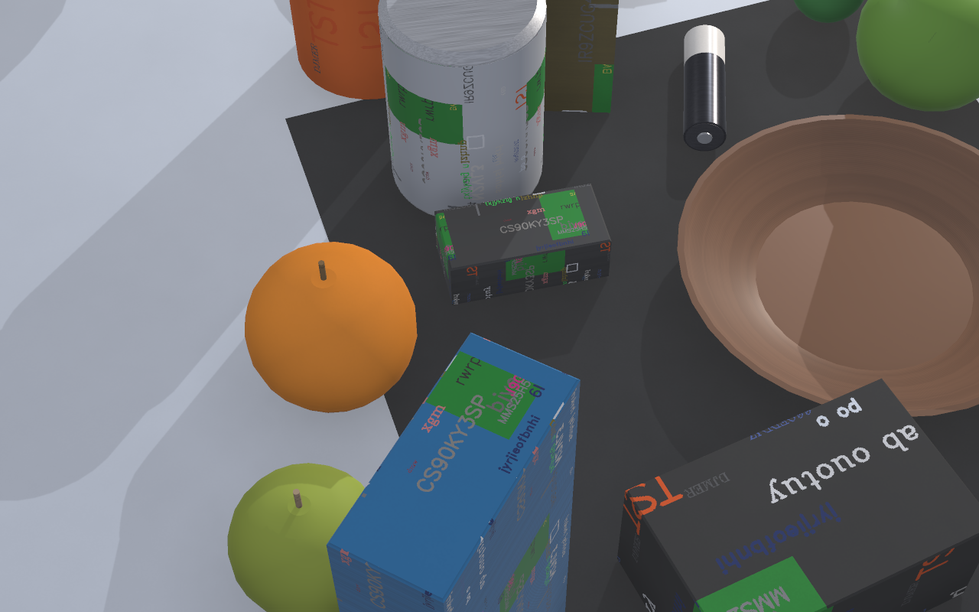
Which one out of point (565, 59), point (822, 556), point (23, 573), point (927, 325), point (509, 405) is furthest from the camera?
point (565, 59)

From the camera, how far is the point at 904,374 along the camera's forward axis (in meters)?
0.666

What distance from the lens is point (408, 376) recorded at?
26.58 inches

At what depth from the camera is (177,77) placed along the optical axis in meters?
0.792

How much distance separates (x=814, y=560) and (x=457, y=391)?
17.0 centimetres

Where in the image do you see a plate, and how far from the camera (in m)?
(843, 258), 0.708 m

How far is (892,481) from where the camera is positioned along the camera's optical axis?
1.888 ft

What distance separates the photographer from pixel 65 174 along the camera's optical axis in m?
0.752

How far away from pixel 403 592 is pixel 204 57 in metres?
0.443

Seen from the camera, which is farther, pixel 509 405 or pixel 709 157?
pixel 709 157

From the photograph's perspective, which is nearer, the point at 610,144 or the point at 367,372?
the point at 367,372

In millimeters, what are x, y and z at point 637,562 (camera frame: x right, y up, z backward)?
(58, -101, -594)

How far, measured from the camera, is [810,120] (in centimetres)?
73.4

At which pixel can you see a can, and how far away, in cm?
(464, 98), 65.9 cm

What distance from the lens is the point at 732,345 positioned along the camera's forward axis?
0.653 m

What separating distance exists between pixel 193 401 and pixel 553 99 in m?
0.240

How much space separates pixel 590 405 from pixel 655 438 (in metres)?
0.032

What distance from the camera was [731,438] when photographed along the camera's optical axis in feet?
2.145

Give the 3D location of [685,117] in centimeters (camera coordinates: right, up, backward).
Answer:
(9.7, 9.3, -75.1)
